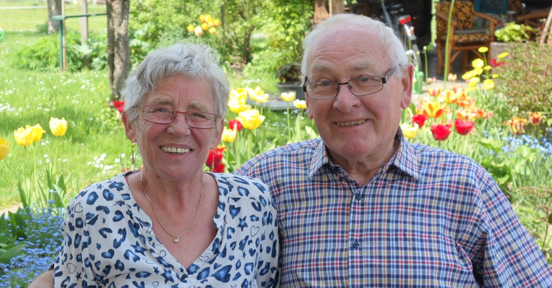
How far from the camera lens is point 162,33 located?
909 centimetres

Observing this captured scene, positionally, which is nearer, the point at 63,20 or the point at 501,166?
the point at 501,166

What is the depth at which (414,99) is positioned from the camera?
21.5 feet

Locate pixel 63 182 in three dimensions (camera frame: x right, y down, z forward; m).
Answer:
(-1.20, 0.22, 2.92)

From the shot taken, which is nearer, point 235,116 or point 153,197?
point 153,197

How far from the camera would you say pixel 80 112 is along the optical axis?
5.73m

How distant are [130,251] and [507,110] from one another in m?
4.43

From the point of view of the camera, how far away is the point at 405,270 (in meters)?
1.71

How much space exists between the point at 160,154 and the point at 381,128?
75cm

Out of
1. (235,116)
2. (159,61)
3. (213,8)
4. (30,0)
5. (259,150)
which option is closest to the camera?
(159,61)

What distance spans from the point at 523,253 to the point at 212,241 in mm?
1034

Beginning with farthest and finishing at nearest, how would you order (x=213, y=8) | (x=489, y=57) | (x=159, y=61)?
(x=213, y=8) → (x=489, y=57) → (x=159, y=61)

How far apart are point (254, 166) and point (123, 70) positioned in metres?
3.38

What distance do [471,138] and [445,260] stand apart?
2.76m

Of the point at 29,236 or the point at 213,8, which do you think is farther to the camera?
the point at 213,8

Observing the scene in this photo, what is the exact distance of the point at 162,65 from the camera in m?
1.65

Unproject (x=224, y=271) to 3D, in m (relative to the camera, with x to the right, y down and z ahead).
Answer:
(-0.17, 0.41, 1.67)

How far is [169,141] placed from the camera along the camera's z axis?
5.41ft

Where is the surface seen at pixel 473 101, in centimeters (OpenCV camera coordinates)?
(183, -40, 481)

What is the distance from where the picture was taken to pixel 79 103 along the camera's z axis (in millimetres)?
6184

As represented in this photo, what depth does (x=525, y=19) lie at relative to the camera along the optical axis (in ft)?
27.9

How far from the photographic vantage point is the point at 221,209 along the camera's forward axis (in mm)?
1758

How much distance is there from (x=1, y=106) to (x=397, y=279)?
5642mm
